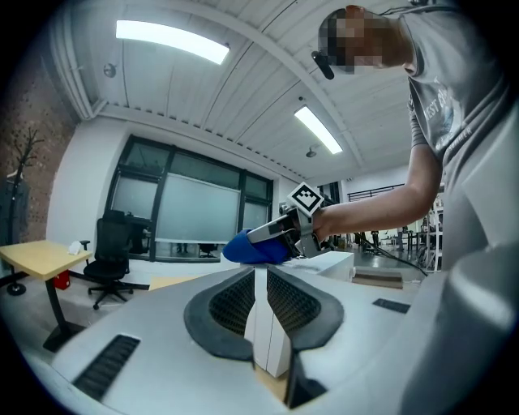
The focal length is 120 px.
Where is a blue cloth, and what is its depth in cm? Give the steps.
Position in the image: (269, 251)
Edge pixels: (225, 246), (285, 246)
Apparent span = 285 − 225 = 60 px
Actual span ≈ 13.9 cm
Depth = focal length × actual span / apparent span = 120 × 13.9 / 60 = 27.8 cm
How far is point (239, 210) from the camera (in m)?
2.91
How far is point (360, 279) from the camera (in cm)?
203.4
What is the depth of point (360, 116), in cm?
143.5
